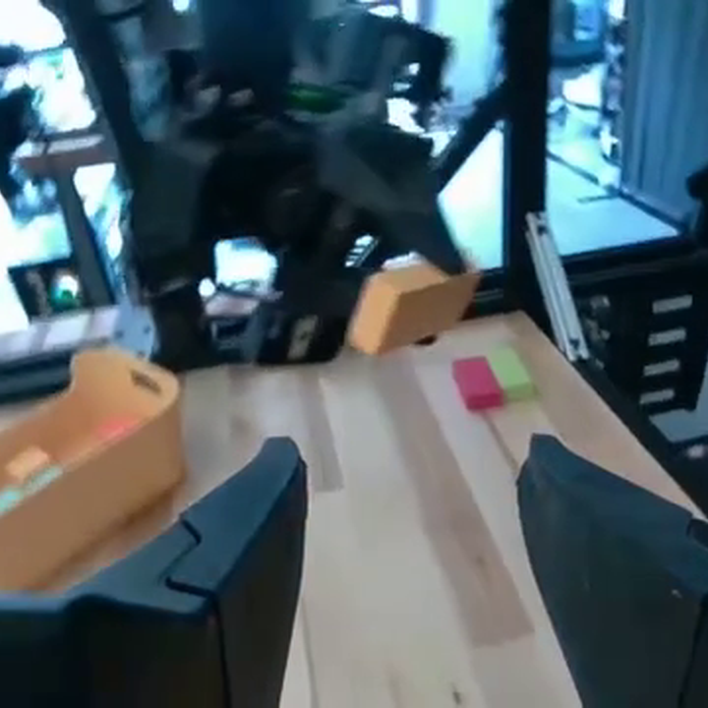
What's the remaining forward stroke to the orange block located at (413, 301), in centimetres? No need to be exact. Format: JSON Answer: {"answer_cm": 15}
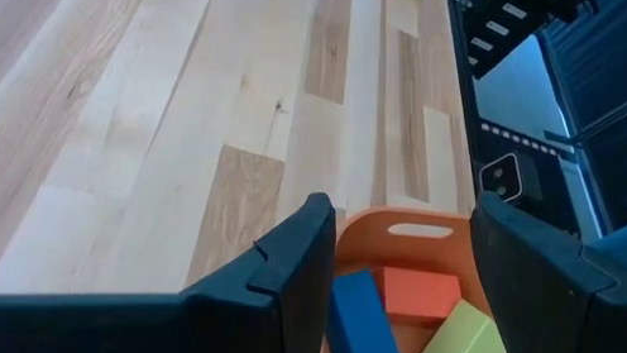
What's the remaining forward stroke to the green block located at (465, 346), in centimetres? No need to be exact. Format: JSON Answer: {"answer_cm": 9}
